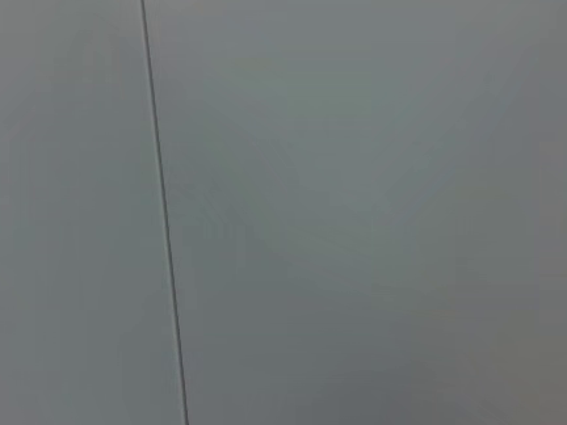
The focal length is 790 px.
(1) Find the distance between pixel (x=259, y=249) and the camera.
(A) 0.257 metres (B) 0.133 metres (C) 0.960 metres (D) 0.497 metres
Solution: D
(2) Next, the distance between pixel (x=376, y=15) and pixel (x=85, y=42).
(A) 0.683 metres (B) 0.277 metres (C) 0.435 metres
Solution: B
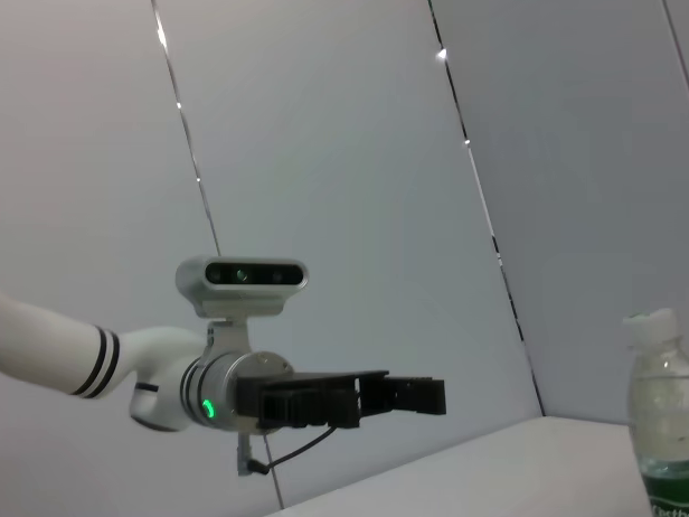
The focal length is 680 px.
(3) Find the distance between pixel (x=139, y=86) and the camera.
(A) 2.001 metres (B) 0.892 metres (C) 1.336 metres (D) 2.997 metres
Solution: B
(4) Next, the distance between pixel (x=111, y=147) and pixel (x=232, y=87).
(A) 0.030 metres (B) 0.099 metres (C) 0.054 metres (D) 0.179 metres
Solution: D
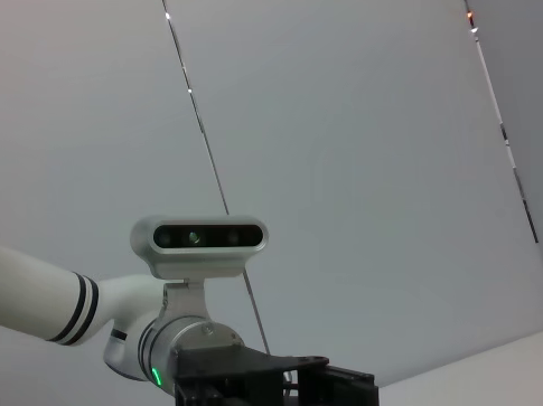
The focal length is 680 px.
(5) Find the distance between pixel (x=424, y=152) and the camera.
(A) 0.615 metres (B) 0.932 metres
Solution: B
(6) Next, the distance between pixel (x=424, y=152) and pixel (x=11, y=222).
(A) 0.543 metres (B) 0.267 metres
Solution: A
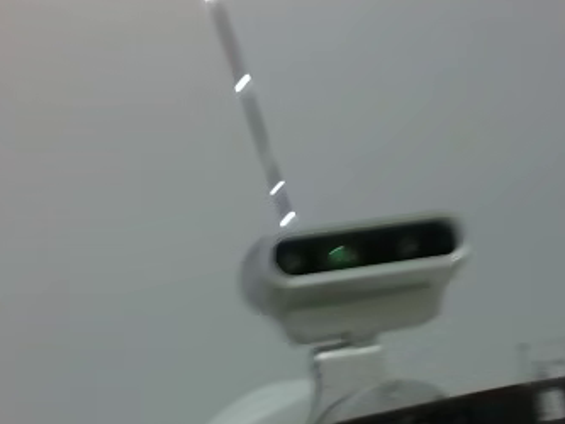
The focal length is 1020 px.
(7) Find the distance between pixel (x=153, y=319) and the camera.
(A) 0.455 metres (B) 0.848 metres
Solution: B
(8) Next, the distance between pixel (x=350, y=26) and pixel (x=453, y=287).
(A) 0.242 metres (B) 0.064 metres (C) 0.125 metres
Solution: A
